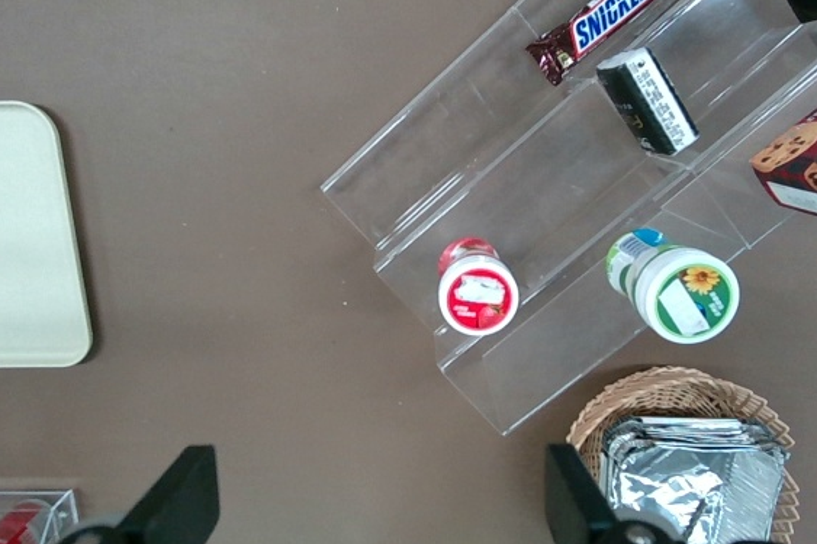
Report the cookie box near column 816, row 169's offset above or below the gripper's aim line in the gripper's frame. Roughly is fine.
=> Up by 0.08 m.
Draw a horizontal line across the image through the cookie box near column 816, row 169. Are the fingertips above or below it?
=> Below.
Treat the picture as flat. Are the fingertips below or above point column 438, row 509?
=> Above.
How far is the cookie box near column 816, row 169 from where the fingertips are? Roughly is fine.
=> 0.31 m.
